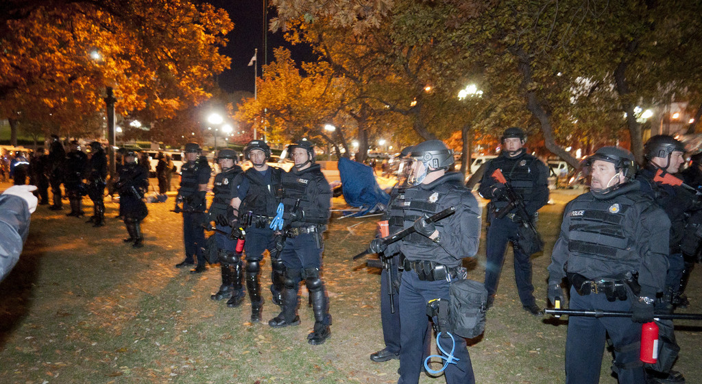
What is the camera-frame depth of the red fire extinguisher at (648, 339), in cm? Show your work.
Opposite edges: (650, 321), (648, 363)
Physical size across the line of sight ≈ 29.8 cm
Size in pixels = sqrt((650 - 648)^2 + (363 - 321)^2) = 42 px
Focal length ≈ 400 px
Distance from the camera = focal length * physical size / size in pixels = 400 * 29.8 / 42 = 283.8 cm
